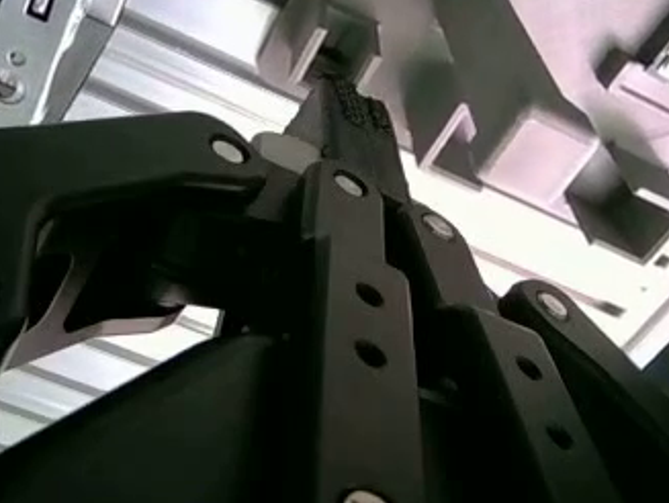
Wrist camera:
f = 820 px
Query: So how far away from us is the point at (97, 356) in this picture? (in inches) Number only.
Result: 19.2
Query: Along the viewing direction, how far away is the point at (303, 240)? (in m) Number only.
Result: 0.107
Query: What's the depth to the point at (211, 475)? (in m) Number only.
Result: 0.073
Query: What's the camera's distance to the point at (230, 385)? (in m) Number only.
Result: 0.084
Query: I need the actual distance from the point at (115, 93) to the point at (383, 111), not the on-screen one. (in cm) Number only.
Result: 25.3
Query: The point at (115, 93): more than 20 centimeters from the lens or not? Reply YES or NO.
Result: YES
